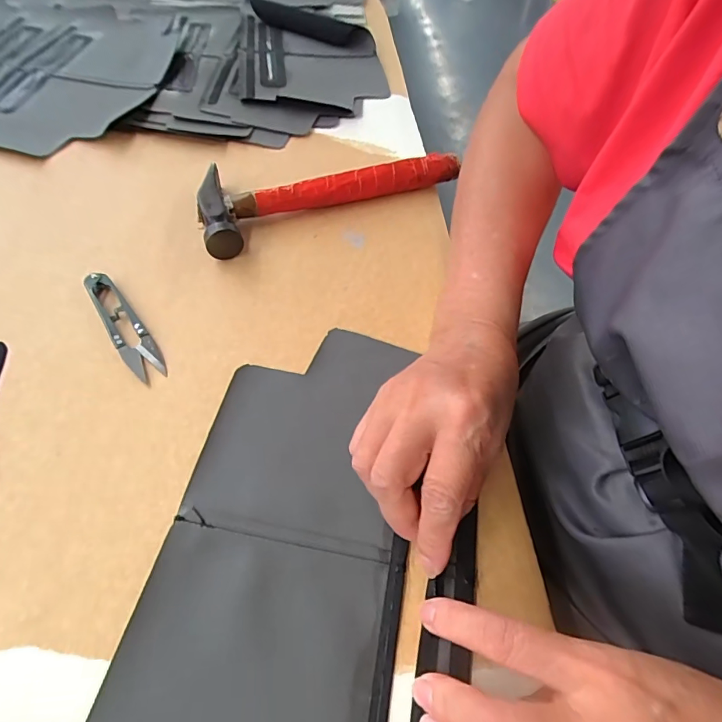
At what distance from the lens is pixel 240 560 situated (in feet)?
0.79

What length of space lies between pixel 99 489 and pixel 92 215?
0.25 meters

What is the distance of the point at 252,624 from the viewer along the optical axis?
22.7 centimetres

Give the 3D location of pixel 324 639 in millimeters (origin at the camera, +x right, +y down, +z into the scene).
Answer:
(-18, 140, 224)

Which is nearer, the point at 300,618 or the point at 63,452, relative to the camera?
the point at 300,618

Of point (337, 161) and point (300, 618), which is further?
point (337, 161)

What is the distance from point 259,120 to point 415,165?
18.0cm

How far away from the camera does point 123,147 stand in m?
0.43

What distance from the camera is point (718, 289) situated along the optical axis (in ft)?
0.57

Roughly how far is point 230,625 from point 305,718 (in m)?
0.06

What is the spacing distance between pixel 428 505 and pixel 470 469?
28mm

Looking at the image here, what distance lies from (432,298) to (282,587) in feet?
0.72

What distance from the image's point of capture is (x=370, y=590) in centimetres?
23.6

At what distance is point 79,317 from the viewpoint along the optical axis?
320 mm

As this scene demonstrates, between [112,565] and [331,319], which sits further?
[331,319]

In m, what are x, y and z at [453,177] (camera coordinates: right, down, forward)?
(0.088, -0.175, 0.428)

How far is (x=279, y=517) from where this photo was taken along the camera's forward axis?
0.822 feet

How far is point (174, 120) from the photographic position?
45.7 cm

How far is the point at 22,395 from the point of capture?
284 mm

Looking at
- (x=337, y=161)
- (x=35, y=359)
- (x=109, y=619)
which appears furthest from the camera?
(x=337, y=161)

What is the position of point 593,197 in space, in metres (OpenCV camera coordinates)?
(0.138, -0.097, 0.266)

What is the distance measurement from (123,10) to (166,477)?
64.6 centimetres

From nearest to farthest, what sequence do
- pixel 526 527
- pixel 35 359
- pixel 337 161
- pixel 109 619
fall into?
1. pixel 109 619
2. pixel 526 527
3. pixel 35 359
4. pixel 337 161
